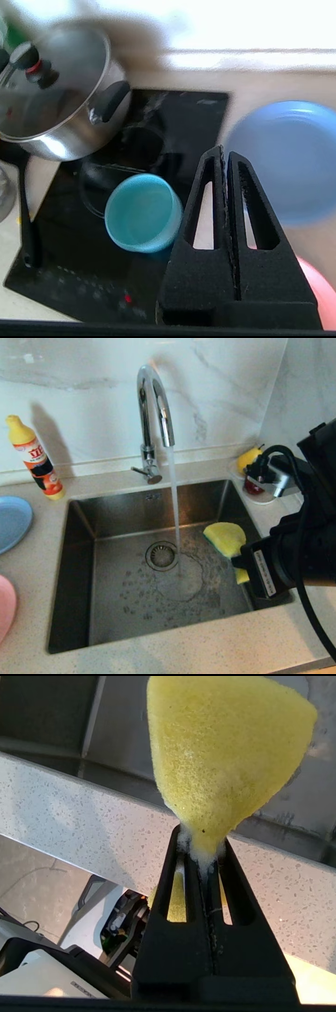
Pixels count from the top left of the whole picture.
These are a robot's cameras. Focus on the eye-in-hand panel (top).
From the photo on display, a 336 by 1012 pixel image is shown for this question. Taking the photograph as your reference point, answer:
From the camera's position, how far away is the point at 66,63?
568 mm

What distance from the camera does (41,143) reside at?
1.662 ft

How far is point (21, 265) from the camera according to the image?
0.537 m

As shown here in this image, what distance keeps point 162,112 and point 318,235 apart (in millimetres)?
342

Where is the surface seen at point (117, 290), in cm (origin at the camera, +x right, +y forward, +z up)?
(-7.6, 46.8, -18.8)

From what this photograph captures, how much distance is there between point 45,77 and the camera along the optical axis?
53.6 cm

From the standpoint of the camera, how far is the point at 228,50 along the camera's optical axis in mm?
550

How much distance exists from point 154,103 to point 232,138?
7.28 inches

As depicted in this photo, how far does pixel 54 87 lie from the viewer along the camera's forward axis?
537mm

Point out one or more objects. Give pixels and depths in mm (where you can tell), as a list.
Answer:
- pink plate (322, 299)
- lidded steel pot (52, 97): 526 mm
- blue plate (304, 159): 444 mm
- teal bowl (143, 212): 491 mm

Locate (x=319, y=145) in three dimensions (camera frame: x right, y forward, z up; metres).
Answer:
(0.228, 0.441, 0.035)

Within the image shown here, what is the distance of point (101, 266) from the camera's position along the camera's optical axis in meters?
0.494

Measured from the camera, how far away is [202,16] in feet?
1.662

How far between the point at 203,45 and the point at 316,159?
0.967ft

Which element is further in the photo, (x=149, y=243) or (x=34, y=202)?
(x=34, y=202)

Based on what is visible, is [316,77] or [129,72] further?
[129,72]

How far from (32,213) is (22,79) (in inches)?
9.66
